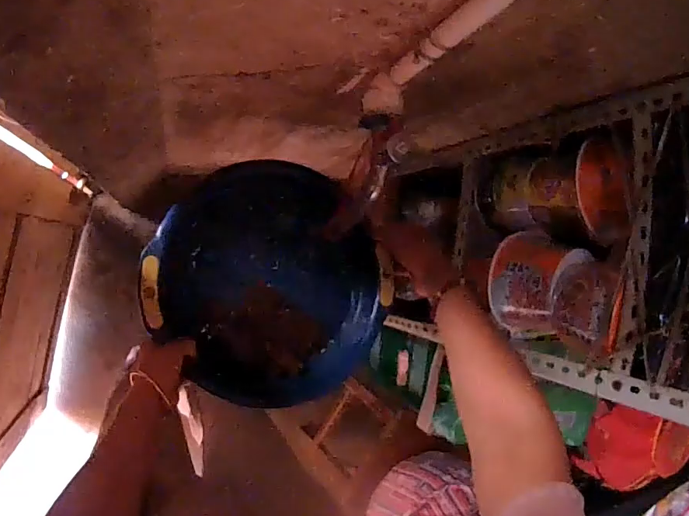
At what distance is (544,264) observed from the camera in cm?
54.7

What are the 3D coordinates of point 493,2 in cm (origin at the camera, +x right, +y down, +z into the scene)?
(10.9, -16.9, 28.0)

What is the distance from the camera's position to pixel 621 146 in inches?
16.86

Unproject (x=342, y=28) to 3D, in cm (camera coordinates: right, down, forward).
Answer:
(0.5, -18.8, 36.4)

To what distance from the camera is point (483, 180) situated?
28.47 inches

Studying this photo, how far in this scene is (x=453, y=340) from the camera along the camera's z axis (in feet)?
1.519

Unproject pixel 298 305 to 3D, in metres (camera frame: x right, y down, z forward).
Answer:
(-0.064, 0.065, 0.659)

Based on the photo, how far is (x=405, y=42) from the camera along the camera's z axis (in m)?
0.376

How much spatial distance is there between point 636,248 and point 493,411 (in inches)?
8.25

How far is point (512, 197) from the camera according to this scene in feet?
2.152

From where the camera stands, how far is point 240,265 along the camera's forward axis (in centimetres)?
63.2

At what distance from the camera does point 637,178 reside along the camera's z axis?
40.7 centimetres

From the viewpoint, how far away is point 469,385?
413 mm

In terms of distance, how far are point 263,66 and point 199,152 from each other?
17.65 inches
